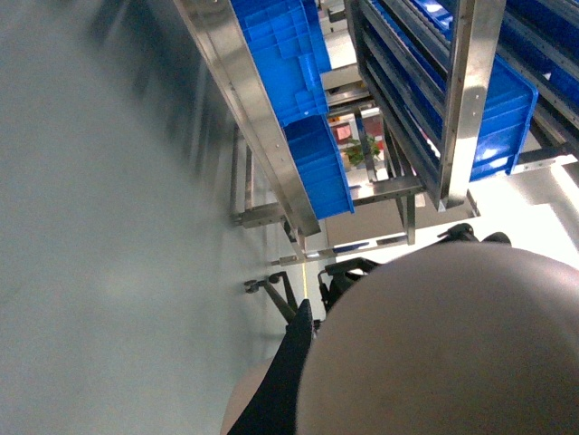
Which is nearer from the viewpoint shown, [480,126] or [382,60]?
[480,126]

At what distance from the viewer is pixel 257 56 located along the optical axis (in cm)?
89.6

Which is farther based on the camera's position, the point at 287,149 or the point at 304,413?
the point at 287,149

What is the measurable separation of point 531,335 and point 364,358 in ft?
0.10

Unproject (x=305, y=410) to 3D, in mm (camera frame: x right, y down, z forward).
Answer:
(1, 39, 76)

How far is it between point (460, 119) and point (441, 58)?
0.708 feet

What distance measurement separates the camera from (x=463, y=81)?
0.92m

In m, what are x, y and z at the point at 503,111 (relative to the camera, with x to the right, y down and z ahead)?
(0.614, -0.347, 1.084)

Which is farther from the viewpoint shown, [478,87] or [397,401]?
[478,87]

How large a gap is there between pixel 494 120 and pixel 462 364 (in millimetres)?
1235

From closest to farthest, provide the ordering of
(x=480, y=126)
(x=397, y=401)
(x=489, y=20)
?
(x=397, y=401) < (x=489, y=20) < (x=480, y=126)

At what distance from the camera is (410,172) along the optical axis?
1.68 metres

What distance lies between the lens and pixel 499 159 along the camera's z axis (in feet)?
4.15

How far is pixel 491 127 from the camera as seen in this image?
1129 mm

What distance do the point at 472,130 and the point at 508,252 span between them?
114.5 cm

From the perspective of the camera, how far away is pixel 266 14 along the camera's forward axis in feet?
2.71

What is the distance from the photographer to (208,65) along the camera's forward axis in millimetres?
847

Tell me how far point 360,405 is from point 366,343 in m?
0.01

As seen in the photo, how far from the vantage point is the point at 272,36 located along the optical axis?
866 mm

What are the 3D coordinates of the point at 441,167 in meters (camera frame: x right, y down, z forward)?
(0.489, -0.204, 1.250)

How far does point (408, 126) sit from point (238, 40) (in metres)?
0.99

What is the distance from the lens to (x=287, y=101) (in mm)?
1025

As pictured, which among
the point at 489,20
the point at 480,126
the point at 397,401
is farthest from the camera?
the point at 480,126
